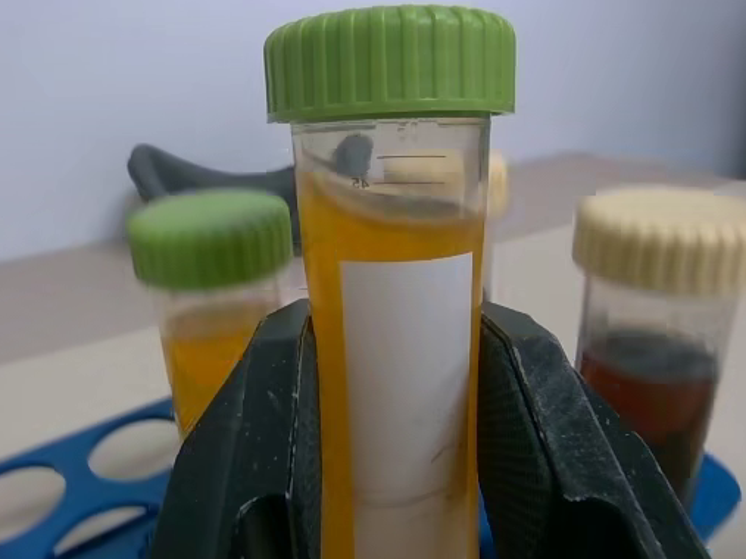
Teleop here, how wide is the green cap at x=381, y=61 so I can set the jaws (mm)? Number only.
12
